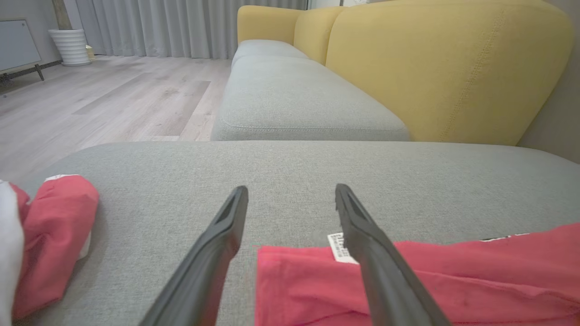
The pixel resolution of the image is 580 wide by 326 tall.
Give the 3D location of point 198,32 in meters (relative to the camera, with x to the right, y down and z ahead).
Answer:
(-1.306, -2.019, 3.101)

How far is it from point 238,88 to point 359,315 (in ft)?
2.43

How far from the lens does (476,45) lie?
0.50 m

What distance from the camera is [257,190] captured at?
27.2cm

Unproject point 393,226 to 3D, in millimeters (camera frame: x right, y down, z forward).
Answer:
(110, 57, 235)

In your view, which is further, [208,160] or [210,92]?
[210,92]

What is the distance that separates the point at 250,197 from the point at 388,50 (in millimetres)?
843

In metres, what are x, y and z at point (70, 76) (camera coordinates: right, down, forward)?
(-2.127, -0.935, 2.022)

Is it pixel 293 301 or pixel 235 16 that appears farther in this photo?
pixel 235 16

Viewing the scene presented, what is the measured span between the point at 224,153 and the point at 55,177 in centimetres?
21.0

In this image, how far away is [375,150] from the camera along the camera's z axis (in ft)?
1.31

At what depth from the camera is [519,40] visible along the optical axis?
463 mm

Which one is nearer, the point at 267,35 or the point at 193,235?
the point at 193,235

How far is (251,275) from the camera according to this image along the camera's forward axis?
18.4 centimetres

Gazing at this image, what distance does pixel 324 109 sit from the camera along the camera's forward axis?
0.62 meters

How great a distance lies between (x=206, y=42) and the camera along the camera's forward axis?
3.18m

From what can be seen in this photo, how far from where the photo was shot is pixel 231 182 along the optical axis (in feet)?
0.93

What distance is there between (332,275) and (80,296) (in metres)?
0.19

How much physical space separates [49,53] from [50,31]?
0.23m

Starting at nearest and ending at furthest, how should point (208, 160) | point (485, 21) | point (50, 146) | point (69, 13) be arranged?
point (208, 160), point (485, 21), point (50, 146), point (69, 13)

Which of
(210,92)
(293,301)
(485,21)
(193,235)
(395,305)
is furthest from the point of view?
(210,92)

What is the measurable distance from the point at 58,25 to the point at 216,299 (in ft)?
12.16

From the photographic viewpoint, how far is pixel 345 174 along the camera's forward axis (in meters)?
0.31
